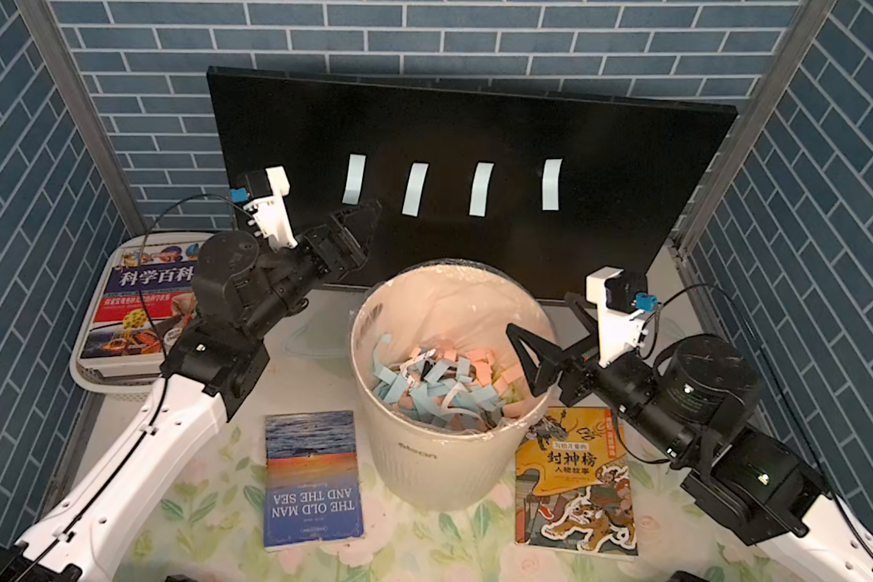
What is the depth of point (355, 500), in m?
0.865
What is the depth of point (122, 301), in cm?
98.1
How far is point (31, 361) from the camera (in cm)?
88.1
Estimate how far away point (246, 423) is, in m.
0.948
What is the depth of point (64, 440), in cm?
97.1
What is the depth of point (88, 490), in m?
0.440
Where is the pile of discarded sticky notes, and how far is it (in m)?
(443, 387), 0.857 m
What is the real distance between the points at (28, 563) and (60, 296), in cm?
65.9
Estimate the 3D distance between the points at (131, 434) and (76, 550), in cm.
9.7
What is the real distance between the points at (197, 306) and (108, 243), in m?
0.713
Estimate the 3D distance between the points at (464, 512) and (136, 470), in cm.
55.4
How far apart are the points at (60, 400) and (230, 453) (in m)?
0.304
